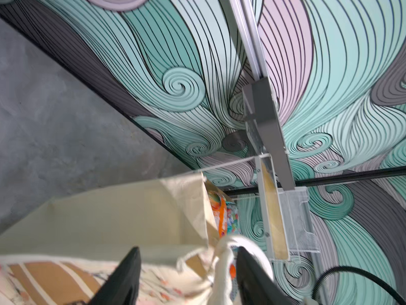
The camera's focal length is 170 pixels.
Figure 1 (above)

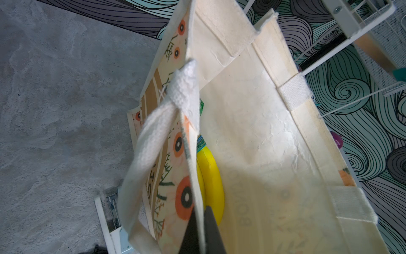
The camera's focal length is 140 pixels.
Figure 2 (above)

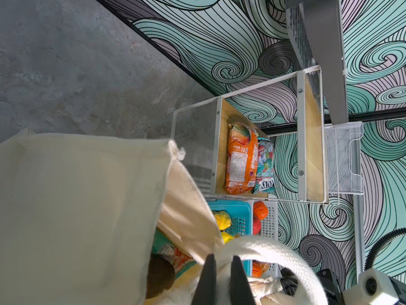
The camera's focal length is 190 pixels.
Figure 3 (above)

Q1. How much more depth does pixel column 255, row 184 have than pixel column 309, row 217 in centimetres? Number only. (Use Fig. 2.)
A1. 6.1

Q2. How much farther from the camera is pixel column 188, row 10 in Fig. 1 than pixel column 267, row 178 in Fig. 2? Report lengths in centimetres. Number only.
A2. 5.6

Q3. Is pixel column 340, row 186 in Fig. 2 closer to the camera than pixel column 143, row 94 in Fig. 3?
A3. Yes.

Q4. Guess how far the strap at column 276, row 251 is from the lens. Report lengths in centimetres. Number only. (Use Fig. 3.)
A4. 9.3

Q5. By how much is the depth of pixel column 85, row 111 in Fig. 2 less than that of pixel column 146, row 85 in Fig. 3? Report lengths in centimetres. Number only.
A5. 16.7

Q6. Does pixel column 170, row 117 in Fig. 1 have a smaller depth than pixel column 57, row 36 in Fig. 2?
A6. No.

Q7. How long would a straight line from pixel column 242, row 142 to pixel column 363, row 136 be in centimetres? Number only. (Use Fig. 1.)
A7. 39.7

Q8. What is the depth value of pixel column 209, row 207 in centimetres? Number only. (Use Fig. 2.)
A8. 8.8

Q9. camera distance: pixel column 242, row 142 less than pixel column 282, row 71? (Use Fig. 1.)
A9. No.

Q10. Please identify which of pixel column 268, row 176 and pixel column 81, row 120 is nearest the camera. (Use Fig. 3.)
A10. pixel column 81, row 120

